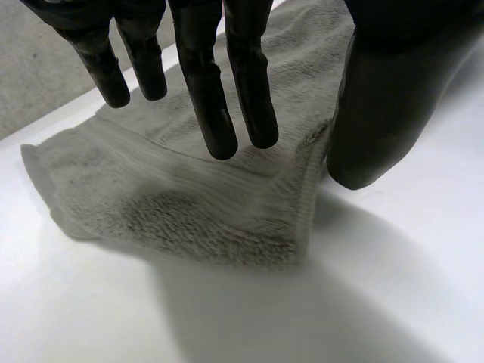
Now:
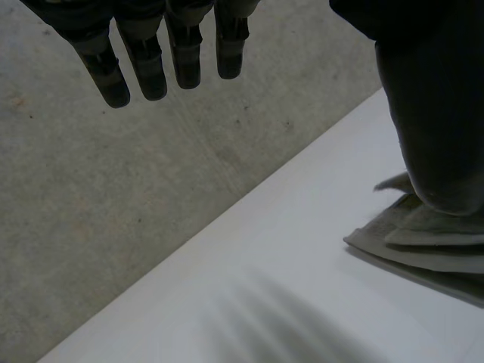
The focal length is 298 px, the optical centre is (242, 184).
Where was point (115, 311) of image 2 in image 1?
[8, 142]
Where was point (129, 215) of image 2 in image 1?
[21, 47]
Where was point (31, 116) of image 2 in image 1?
out of view
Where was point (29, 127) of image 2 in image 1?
out of view
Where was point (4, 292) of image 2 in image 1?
out of view
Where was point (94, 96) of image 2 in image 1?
out of view
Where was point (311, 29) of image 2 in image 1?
out of view
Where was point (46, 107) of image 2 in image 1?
out of view
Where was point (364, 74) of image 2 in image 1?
out of view
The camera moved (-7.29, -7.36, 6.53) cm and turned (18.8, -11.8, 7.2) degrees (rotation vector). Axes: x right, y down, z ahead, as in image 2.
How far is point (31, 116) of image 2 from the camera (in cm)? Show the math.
Same point in image 1: out of view, so can't triangulate
Depth: about 54.3 cm
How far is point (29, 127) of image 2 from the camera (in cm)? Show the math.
Same point in image 1: out of view, so can't triangulate
Depth: about 54.3 cm
